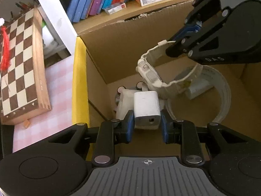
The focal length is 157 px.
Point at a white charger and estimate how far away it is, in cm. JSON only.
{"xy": [146, 105], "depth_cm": 13.9}
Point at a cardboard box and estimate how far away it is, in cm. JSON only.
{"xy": [98, 65], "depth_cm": 25.1}
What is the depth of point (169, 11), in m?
0.219
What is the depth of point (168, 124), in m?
0.102
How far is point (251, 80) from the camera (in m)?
0.212
